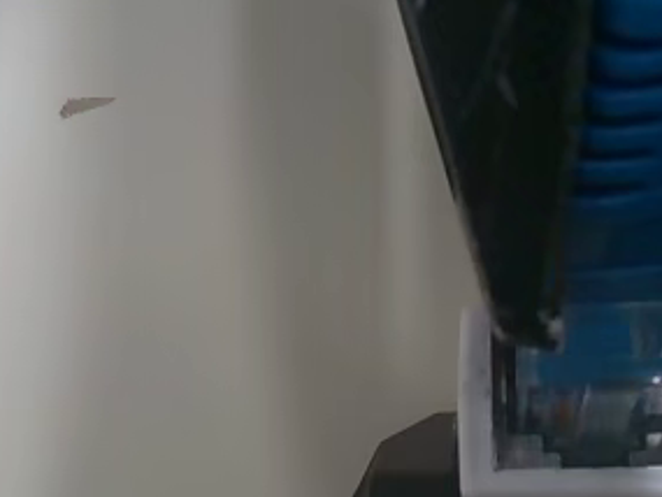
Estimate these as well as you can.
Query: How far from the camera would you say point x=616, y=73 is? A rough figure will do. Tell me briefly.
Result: Relative to the camera, point x=616, y=73 sits at a depth of 5 cm.
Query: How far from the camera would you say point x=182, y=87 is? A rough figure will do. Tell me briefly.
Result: Relative to the camera, point x=182, y=87 sits at a depth of 13 cm.
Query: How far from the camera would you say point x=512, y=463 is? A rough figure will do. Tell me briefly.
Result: Relative to the camera, point x=512, y=463 sits at a depth of 7 cm.
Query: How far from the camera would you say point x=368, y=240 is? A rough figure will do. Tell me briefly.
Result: Relative to the camera, point x=368, y=240 sits at a depth of 12 cm.
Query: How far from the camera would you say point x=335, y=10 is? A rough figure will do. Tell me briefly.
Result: Relative to the camera, point x=335, y=10 sits at a depth of 14 cm.
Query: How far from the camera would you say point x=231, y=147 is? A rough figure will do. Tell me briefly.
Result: Relative to the camera, point x=231, y=147 sits at a depth of 13 cm.
